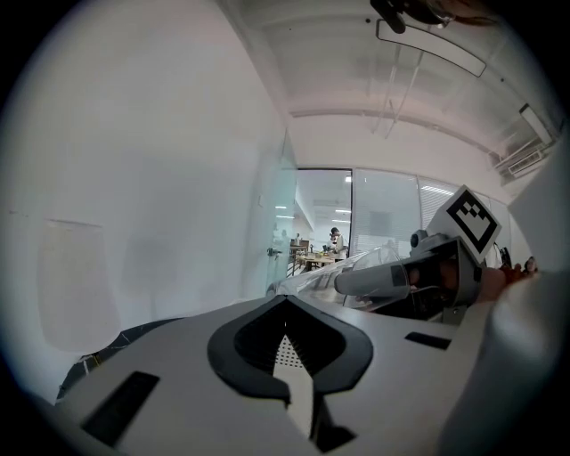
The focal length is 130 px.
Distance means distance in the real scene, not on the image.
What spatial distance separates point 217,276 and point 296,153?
7.079 ft

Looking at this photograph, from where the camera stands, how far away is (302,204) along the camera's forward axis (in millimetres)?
3136

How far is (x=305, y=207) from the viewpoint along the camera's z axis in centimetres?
314.4

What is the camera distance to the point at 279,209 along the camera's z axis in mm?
1454

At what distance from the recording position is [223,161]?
699 millimetres

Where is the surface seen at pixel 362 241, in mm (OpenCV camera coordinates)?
(1087, 195, 1750)

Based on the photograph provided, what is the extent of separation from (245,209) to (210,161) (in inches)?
16.79

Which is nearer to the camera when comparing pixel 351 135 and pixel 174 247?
pixel 174 247

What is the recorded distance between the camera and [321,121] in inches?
80.72

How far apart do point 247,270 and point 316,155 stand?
6.561 ft

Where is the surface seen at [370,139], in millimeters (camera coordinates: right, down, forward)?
(1438, -1508, 1817)

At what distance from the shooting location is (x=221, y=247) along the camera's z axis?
0.75m

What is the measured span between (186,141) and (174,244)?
0.46 m

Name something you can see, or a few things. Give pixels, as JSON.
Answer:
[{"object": "cup", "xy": [374, 281]}]

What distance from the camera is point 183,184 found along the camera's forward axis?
489 millimetres

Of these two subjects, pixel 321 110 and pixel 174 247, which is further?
pixel 321 110

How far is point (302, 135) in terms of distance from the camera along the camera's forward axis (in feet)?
6.96

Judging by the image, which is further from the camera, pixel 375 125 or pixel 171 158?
pixel 375 125
